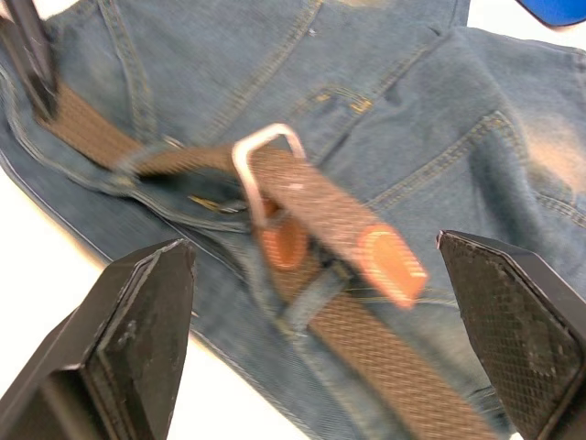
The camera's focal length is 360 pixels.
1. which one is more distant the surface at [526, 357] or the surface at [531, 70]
the surface at [531, 70]
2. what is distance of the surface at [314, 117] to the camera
10.7 in
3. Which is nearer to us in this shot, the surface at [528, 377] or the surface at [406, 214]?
the surface at [528, 377]
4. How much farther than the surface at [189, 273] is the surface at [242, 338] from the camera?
3.8 in
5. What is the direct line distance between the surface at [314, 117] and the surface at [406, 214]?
3.9 in
